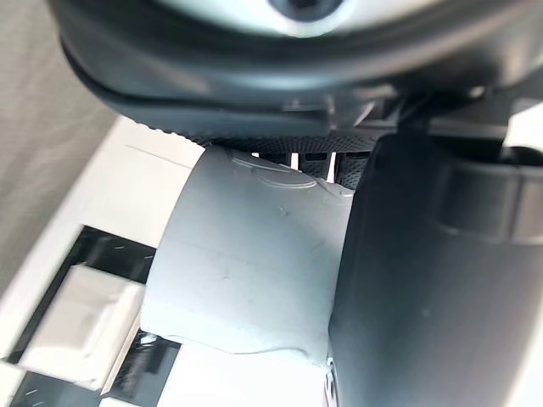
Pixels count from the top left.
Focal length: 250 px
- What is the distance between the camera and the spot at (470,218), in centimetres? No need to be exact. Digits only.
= 4
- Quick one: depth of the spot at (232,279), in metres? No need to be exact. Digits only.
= 0.07
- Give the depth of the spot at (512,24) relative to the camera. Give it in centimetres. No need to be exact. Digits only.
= 4
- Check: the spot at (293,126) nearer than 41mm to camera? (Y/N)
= N
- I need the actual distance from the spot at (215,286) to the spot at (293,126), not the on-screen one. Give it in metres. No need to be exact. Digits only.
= 0.05
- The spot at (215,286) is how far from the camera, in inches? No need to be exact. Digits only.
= 3
